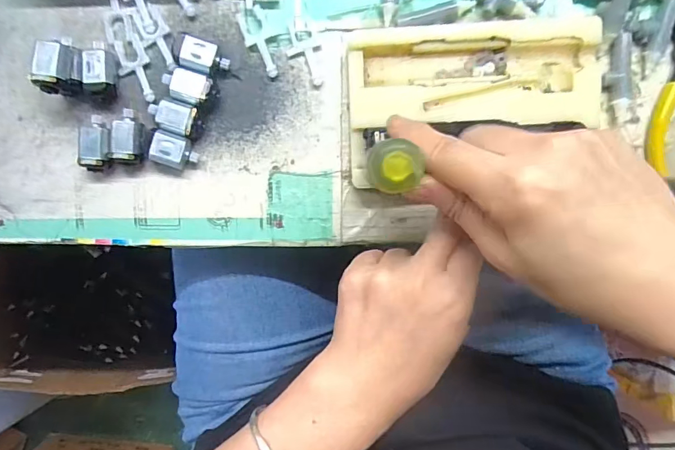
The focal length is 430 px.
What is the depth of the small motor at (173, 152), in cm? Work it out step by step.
Edges: (150, 143), (199, 159)
Physical span: about 3.2 cm
Span in pixels = sqrt((199 - 150)^2 + (159 - 143)^2) = 52 px
Distance from the camera = focal length * physical span / span in pixels = 430 * 3.2 / 52 = 26.5 cm
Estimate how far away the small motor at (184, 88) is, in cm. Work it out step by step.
Edges: (161, 78), (210, 94)
Physical span: about 3.1 cm
Span in pixels = sqrt((210 - 161)^2 + (94 - 78)^2) = 52 px
Distance from the camera = focal length * physical span / span in pixels = 430 * 3.1 / 52 = 25.6 cm
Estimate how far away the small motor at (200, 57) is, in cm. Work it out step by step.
Edges: (177, 48), (230, 66)
Physical span: about 3.4 cm
Span in pixels = sqrt((230 - 177)^2 + (66 - 48)^2) = 56 px
Distance from the camera = focal length * physical span / span in pixels = 430 * 3.4 / 56 = 26.1 cm
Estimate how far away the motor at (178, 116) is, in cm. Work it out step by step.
Edges: (147, 109), (203, 126)
Physical span: about 3.5 cm
Span in pixels = sqrt((203 - 147)^2 + (126 - 109)^2) = 59 px
Distance from the camera = focal length * physical span / span in pixels = 430 * 3.5 / 59 = 25.5 cm
